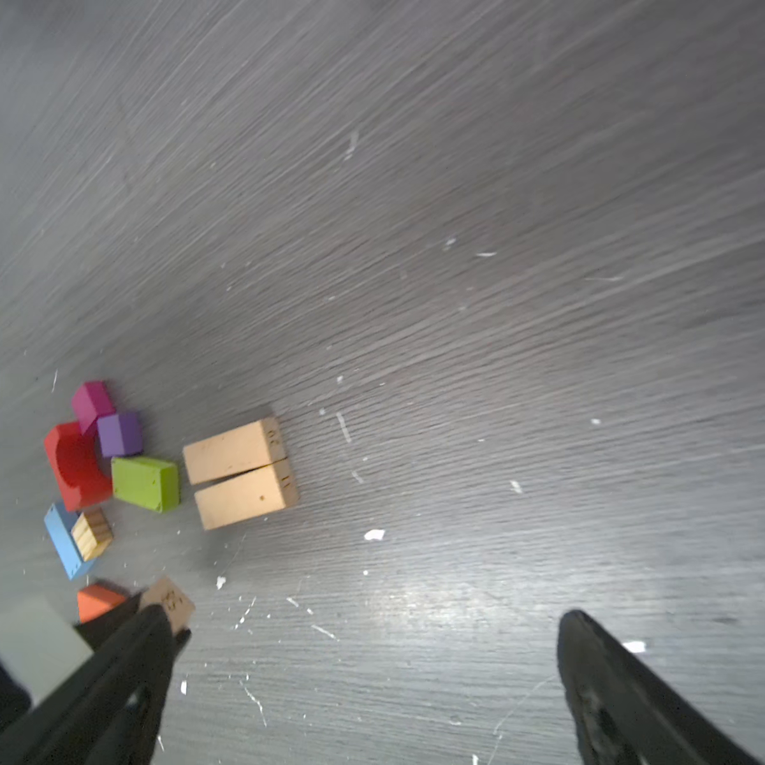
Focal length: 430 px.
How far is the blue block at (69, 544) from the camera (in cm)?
36.3
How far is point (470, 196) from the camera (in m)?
0.192
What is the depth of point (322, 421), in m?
0.244
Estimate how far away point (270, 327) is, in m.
0.256
